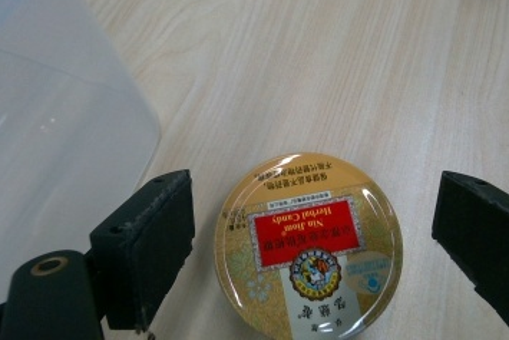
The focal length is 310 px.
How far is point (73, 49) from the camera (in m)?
0.166
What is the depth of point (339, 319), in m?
0.106
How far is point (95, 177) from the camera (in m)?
0.144
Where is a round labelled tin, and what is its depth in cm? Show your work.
Location: (308, 243)
Edges: (215, 246), (402, 246)
Apparent span = 402 - 215 = 187 px
Physical span ~ 6.9 cm
Distance = focal length * physical span / apparent span = 310 * 6.9 / 187 = 11.4 cm
